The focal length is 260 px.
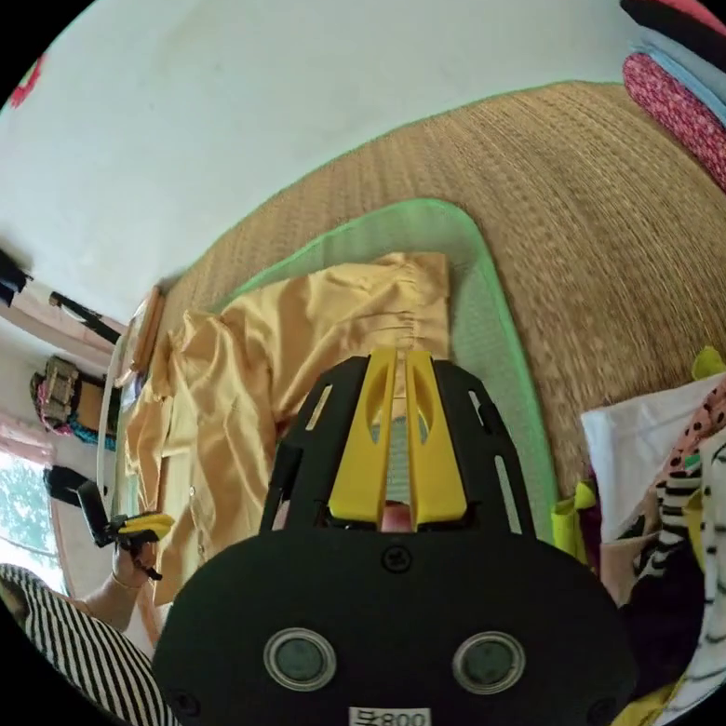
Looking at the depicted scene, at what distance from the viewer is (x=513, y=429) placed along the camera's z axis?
8.14 inches

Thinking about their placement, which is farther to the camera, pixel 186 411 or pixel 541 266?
pixel 186 411

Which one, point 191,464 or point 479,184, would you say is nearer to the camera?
point 479,184

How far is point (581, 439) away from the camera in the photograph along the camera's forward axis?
0.175 m

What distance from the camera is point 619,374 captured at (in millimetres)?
167

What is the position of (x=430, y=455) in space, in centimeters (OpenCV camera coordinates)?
(1.9, 2.7, 7.1)

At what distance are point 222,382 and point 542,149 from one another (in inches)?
26.41

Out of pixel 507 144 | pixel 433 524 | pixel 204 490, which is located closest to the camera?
pixel 433 524

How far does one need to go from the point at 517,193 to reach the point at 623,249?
0.161 meters

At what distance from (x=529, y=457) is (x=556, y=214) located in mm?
289

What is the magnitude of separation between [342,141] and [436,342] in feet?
1.876

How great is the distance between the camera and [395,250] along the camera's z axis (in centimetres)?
34.3

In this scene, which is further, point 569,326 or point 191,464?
point 191,464

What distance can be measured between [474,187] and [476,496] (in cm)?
40.6

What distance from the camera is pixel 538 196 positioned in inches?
9.90

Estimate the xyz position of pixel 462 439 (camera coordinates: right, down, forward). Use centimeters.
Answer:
(3.0, 2.4, 7.4)

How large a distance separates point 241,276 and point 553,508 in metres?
0.669

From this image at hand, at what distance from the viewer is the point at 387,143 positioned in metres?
0.456

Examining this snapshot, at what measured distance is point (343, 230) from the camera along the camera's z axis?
414 millimetres

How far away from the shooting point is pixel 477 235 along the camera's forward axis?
284mm

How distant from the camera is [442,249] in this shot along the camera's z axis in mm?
304

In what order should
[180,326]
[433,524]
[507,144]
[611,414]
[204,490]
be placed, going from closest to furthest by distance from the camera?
[433,524] → [611,414] → [507,144] → [204,490] → [180,326]

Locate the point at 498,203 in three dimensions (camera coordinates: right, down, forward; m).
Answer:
(0.176, -0.217, 0.281)
